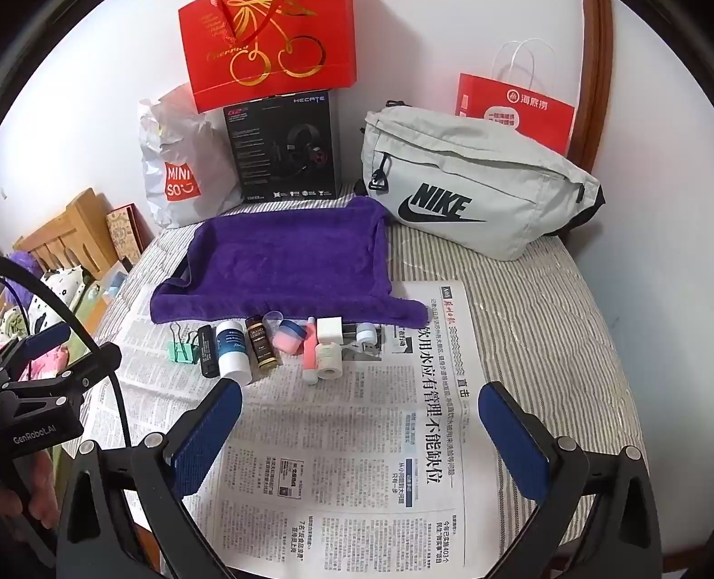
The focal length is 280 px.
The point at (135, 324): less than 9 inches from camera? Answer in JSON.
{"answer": false}
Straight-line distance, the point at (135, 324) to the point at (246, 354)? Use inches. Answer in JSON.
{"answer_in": 9.8}
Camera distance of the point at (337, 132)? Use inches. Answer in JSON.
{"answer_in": 20.0}
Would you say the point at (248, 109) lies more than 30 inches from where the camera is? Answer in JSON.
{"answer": false}
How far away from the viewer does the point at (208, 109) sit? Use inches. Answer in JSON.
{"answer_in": 15.9}
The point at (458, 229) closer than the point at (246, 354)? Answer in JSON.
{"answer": false}
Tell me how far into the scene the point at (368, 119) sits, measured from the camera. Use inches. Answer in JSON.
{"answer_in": 16.0}
